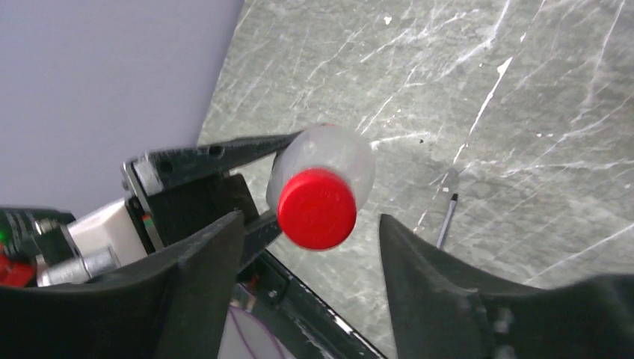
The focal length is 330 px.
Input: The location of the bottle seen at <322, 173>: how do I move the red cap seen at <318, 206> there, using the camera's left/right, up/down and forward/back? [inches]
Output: right: 0.1 / up: 0.5 / back: 0.0
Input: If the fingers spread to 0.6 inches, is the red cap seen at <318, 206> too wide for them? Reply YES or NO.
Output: YES.
